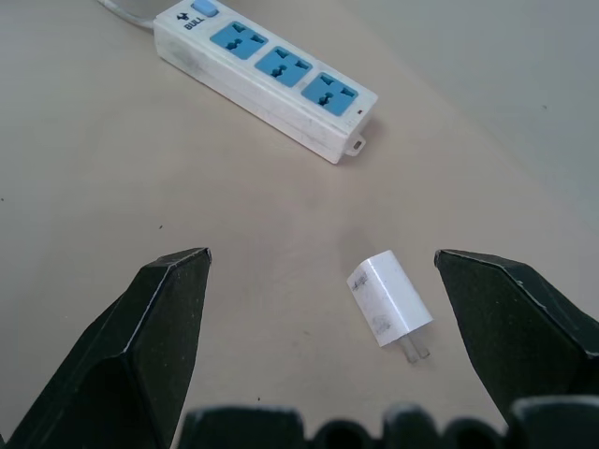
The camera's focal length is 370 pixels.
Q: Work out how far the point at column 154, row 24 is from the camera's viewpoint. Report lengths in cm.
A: 27.6 centimetres
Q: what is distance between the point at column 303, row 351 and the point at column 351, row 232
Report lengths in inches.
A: 3.6 inches
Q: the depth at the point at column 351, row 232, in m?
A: 0.265 metres
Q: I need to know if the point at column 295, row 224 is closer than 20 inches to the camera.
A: yes
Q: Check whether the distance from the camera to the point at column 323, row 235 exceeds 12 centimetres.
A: yes
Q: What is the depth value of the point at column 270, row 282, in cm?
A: 23.3 centimetres
